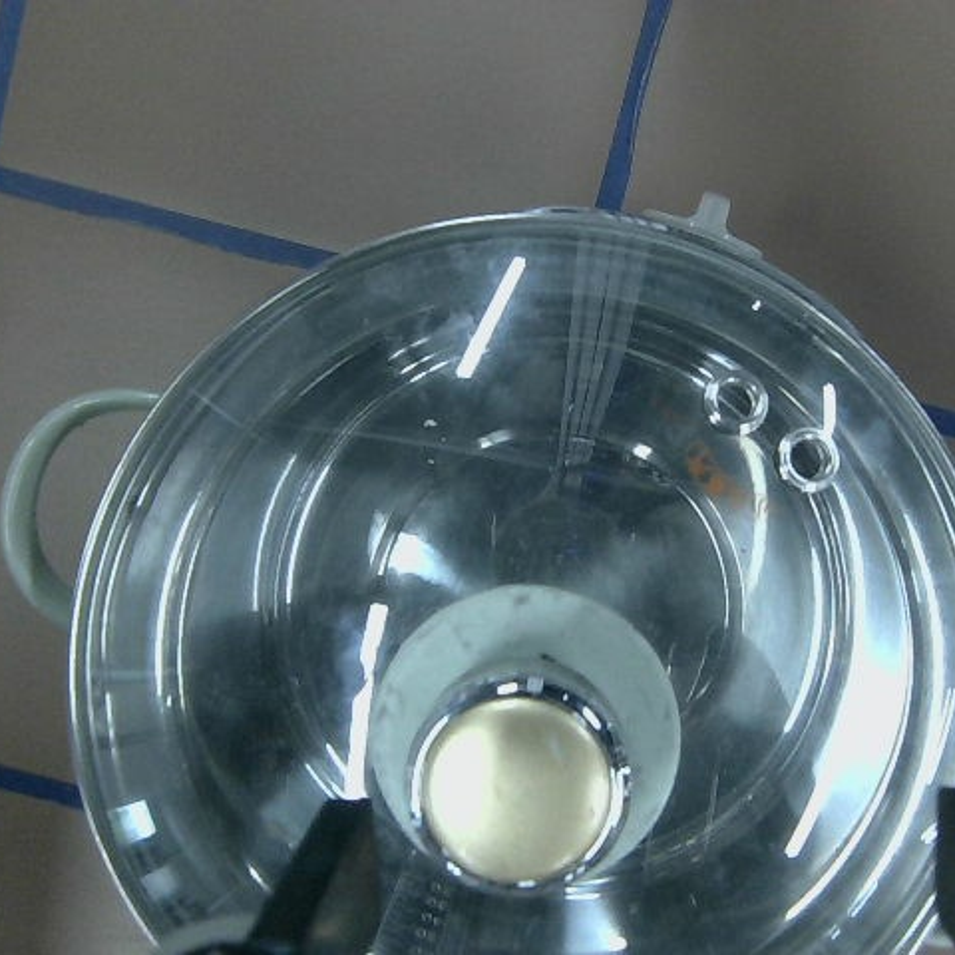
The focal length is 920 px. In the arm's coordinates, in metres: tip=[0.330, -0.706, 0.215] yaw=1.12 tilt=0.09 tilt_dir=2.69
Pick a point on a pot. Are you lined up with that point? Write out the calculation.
Pot: pixel (591, 687)
Spot straight below the gripper: (640, 759)
Gap right in the image ≈ -0.009 m
Gap up in the image ≈ 0.017 m
Image right, in the arm's axes = (cos(yaw), sin(yaw)) = (cos(1.12), sin(1.12)) = (0.436, 0.900)
Image up, in the arm's axes = (-sin(yaw), cos(yaw)) = (-0.900, 0.436)
Move = gap right * image right + gap up * image up = -0.009 * (0.436, 0.900) + 0.017 * (-0.900, 0.436) = (-0.019, -0.001) m
Target = tip + move = (0.330, -0.706) + (-0.019, -0.001) = (0.311, -0.707) m
Distance to move = sqrt((-0.019)^2 + (-0.001)^2) = 0.019 m
Lined up (within 0.02 m)? 0.019 < 0.02, so yes
